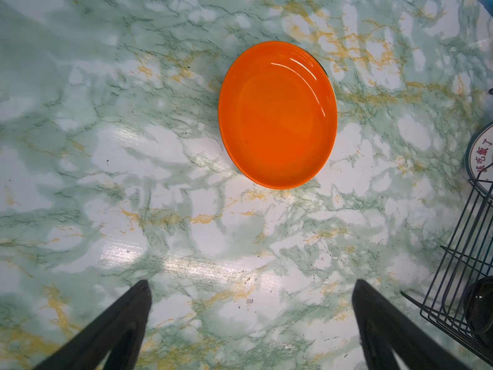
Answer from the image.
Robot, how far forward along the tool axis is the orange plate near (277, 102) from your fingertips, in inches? Around 7.9 in to go.
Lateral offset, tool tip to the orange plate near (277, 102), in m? Approximately 0.037 m right.
